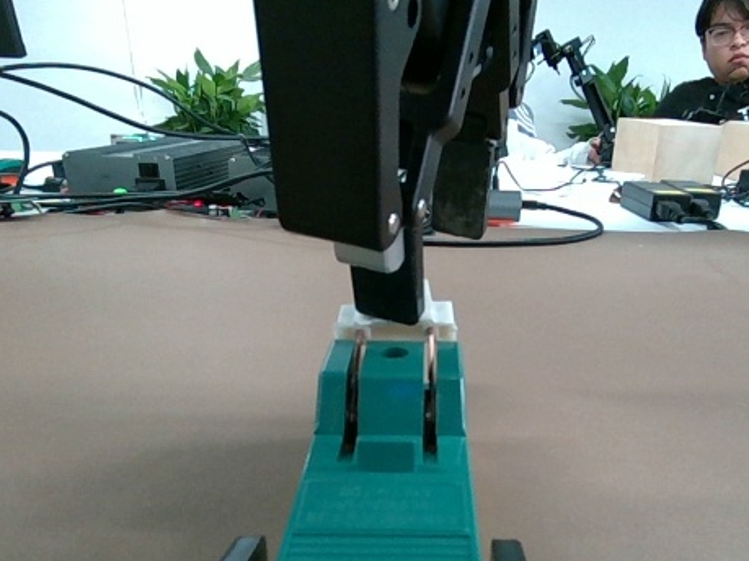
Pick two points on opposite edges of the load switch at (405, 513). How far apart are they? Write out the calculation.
Physical span ≈ 4.2 cm
Edges: (289, 518), (475, 511)
Span in the image = sqrt((475 - 289)^2 + (518 - 511)^2) = 186 px
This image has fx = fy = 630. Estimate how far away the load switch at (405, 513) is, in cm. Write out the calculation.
Depth = focal length * physical span / span in the image = 630 * 4.2 / 186 = 14.2 cm
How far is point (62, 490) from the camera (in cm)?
20.2
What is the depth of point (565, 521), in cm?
19.3
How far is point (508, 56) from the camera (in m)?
0.19
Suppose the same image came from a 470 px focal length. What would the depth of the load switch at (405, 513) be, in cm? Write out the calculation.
Depth = focal length * physical span / span in the image = 470 * 4.2 / 186 = 10.6 cm
